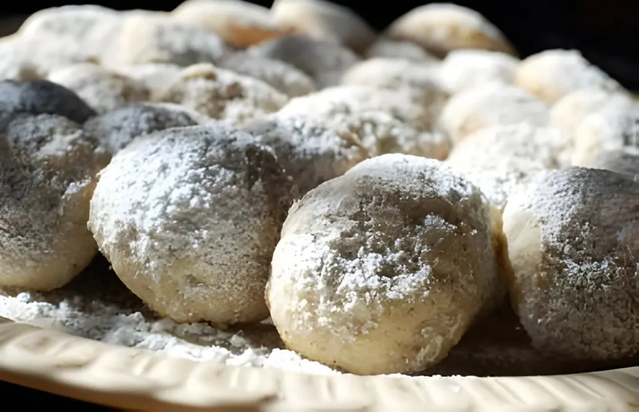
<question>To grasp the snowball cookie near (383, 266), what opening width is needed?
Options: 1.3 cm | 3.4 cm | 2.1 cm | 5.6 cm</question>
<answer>3.4 cm</answer>
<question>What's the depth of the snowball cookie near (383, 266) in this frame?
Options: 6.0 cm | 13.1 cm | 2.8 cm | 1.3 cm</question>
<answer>13.1 cm</answer>
